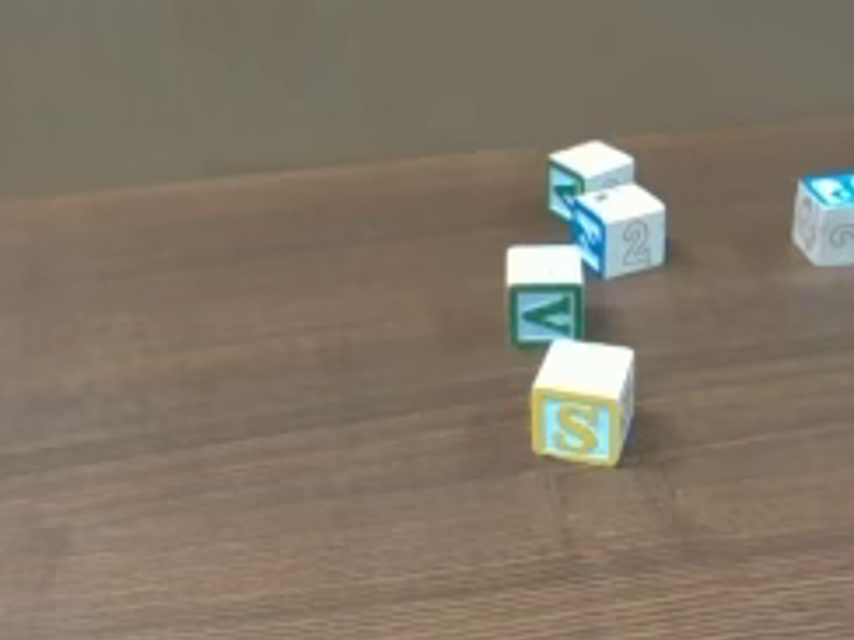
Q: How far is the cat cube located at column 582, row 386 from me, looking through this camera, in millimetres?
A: 380 millimetres.
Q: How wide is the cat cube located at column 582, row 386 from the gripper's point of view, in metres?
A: 0.034 metres.
